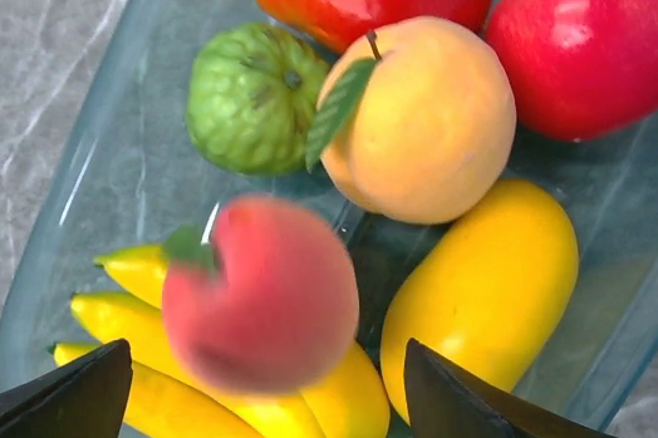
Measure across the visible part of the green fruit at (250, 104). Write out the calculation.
Actual size ≈ 6.7 cm
Endpoints: (234, 170), (271, 26)
Size in pixels = √((271 − 234)² + (170 − 26)²) = 149 px
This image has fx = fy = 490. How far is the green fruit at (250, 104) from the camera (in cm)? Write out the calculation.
Distance = focal length × actual size / size in pixels = 490 × 6.7 / 149 = 22.0 cm
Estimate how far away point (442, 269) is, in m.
0.21
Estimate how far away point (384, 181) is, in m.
0.19
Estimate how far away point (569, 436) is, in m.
0.08
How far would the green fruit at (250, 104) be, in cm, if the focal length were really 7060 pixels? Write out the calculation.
Distance = focal length × actual size / size in pixels = 7060 × 6.7 / 149 = 317.5 cm
